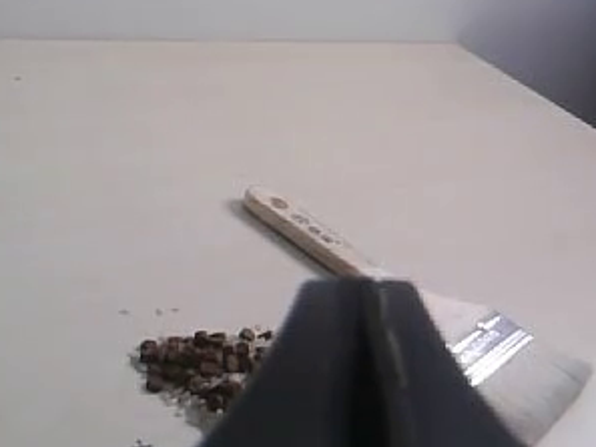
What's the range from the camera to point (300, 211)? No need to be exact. 0.63 m
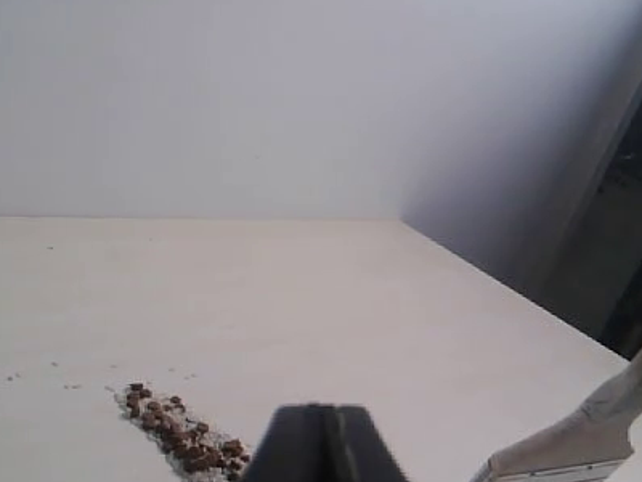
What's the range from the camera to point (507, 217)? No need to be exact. 1.35 m
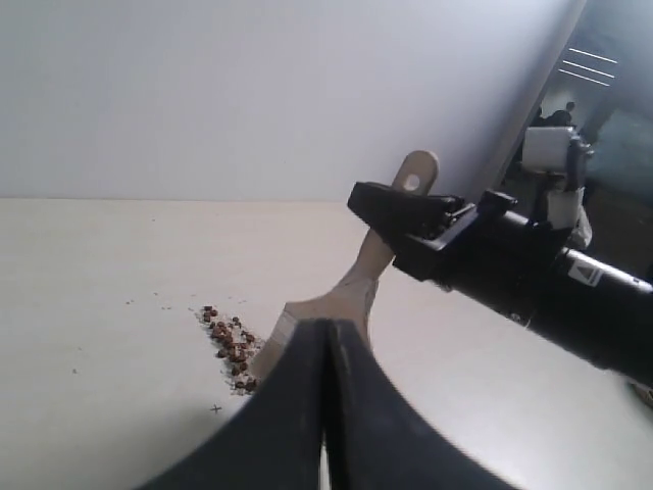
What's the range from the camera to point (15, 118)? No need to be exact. 0.58 m
